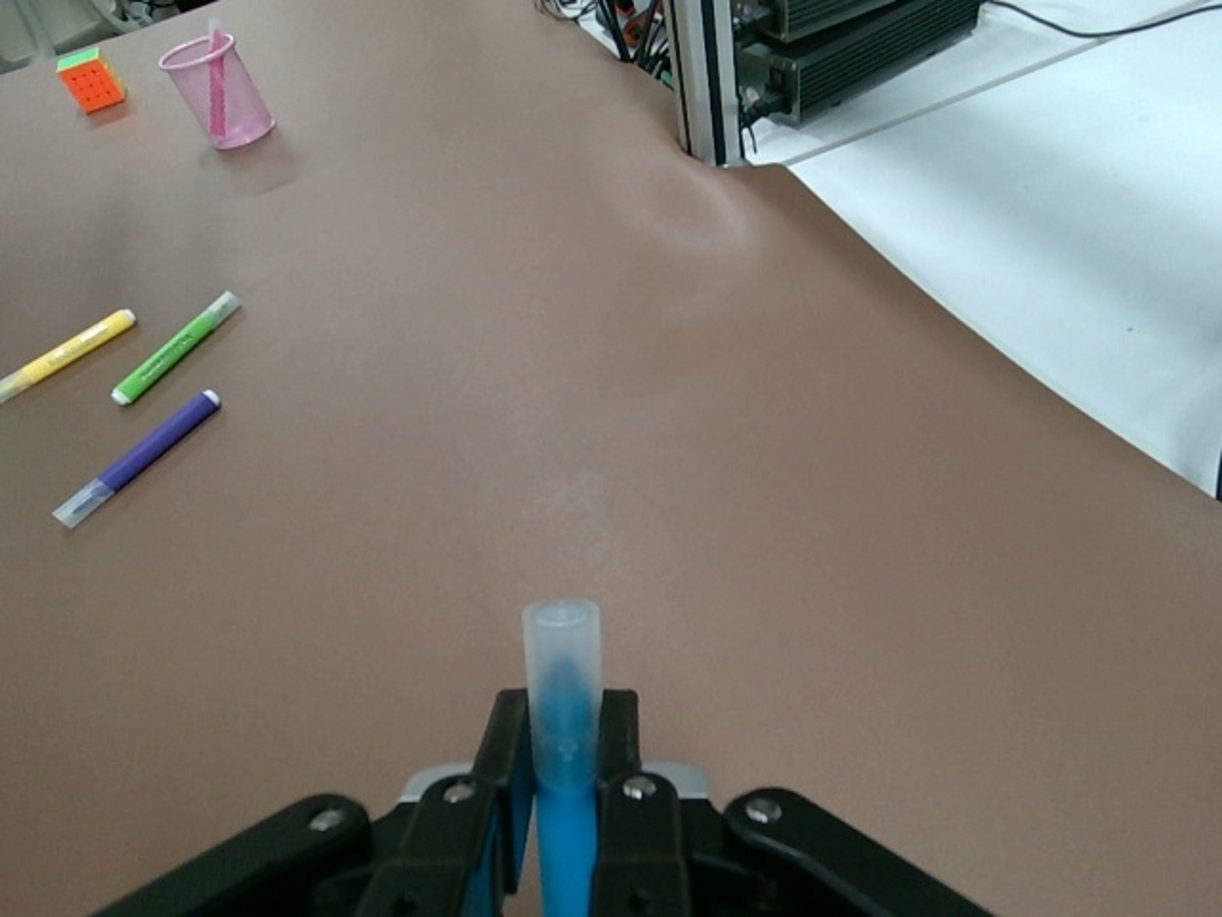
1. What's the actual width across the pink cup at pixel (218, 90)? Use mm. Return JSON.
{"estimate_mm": 76}
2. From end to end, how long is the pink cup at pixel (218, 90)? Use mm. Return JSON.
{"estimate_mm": 131}
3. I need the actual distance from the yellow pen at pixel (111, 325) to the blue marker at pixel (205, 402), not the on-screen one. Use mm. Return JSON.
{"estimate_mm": 185}
